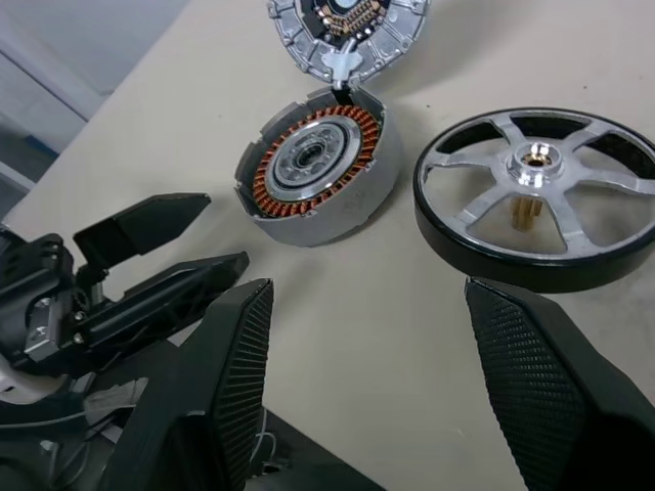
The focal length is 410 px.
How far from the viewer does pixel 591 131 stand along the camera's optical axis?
149mm

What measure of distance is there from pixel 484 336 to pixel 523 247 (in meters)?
0.076

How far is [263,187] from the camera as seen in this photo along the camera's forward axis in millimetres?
227

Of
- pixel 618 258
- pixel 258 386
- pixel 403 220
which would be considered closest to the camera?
pixel 258 386

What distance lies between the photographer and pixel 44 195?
486 mm

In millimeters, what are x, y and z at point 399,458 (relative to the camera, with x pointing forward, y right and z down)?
(140, 26, 74)

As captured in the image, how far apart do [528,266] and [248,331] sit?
95 millimetres

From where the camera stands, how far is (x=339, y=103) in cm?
23.4

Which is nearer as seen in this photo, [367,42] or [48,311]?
[48,311]

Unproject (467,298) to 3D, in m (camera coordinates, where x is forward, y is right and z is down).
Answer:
(0.104, 0.037, 0.013)

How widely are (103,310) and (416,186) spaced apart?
0.140 m

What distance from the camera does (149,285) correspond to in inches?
6.69

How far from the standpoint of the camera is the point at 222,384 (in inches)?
2.46

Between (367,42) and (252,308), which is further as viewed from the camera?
(367,42)

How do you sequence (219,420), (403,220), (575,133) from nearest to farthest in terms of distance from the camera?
(219,420) < (575,133) < (403,220)

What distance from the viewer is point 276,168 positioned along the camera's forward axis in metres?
0.225

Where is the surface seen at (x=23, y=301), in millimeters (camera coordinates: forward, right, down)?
(168, -128, 23)

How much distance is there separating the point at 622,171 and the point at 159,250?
0.877 ft

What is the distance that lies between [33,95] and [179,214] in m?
1.088

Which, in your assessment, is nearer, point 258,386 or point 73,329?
point 258,386

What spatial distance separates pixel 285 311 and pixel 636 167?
0.156 metres

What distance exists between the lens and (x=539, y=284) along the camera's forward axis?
0.133m

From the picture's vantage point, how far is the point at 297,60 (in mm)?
233
